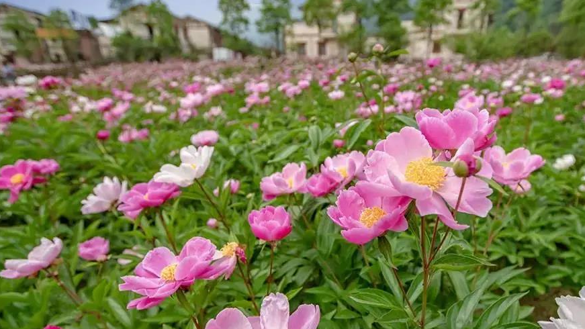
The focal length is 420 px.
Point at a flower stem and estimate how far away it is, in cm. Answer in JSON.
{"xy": [213, 204], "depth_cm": 54.2}
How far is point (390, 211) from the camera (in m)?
0.338
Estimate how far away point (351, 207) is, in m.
0.379
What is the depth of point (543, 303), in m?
0.811
